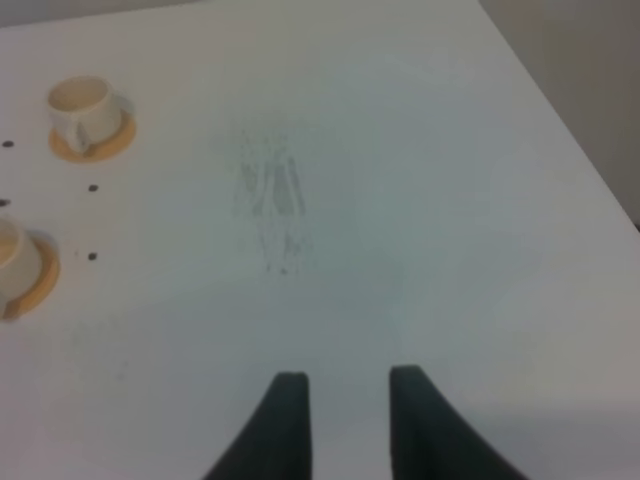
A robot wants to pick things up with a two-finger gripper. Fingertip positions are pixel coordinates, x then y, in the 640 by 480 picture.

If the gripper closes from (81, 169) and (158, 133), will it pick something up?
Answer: No

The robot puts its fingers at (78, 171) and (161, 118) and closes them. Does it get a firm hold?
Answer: No

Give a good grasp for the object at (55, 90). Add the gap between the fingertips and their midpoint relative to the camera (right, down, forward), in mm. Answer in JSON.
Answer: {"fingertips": [[41, 135], [134, 106]], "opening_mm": 72, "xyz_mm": [-178, -96, 473]}

